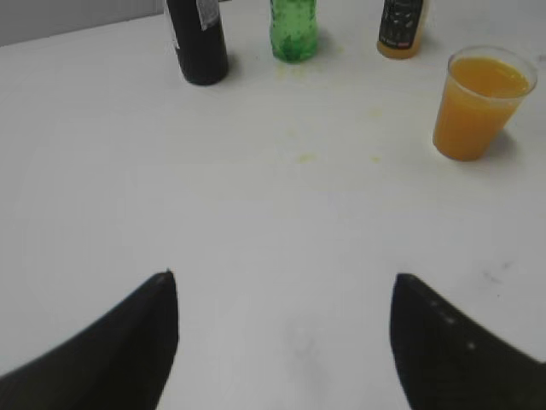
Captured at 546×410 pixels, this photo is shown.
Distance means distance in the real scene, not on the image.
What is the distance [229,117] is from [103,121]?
0.149 m

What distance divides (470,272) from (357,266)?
0.317 ft

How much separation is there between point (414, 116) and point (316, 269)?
0.735 feet

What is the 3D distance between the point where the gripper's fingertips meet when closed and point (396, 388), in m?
0.240

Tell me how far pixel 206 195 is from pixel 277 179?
0.075 m

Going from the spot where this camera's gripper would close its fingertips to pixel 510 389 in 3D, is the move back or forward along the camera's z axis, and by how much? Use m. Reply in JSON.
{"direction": "back", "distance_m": 0.054}

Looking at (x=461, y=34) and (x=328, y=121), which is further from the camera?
(x=461, y=34)

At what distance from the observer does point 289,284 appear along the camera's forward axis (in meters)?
0.369

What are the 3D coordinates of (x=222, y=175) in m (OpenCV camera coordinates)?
(-0.057, -0.019, 0.443)

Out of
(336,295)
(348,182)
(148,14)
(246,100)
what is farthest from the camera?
(148,14)

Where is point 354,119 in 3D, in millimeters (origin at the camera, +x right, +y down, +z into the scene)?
(91, -86, 483)

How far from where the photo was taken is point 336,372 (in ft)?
1.063

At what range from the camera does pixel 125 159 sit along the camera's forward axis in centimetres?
46.1

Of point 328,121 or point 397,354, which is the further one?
point 328,121

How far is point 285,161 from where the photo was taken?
0.451 metres

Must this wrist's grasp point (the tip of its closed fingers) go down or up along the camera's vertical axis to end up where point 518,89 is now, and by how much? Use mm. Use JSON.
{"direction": "up", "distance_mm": 121}

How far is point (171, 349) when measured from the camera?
4.54 inches

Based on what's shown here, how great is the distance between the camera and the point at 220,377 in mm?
327

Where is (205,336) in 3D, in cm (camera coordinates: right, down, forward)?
(-5.8, 11.8, 34.6)

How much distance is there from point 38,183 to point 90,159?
5.6 centimetres

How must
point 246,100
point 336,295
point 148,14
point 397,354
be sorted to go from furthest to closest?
point 148,14, point 246,100, point 336,295, point 397,354

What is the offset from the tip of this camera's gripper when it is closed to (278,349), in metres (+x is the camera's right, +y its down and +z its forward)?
(0.000, 0.093, 0.217)

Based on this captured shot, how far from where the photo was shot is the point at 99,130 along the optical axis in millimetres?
489

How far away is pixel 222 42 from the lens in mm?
501

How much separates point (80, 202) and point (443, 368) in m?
0.416

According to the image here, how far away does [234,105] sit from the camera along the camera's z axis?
1.656 ft

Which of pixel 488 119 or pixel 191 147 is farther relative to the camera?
pixel 191 147
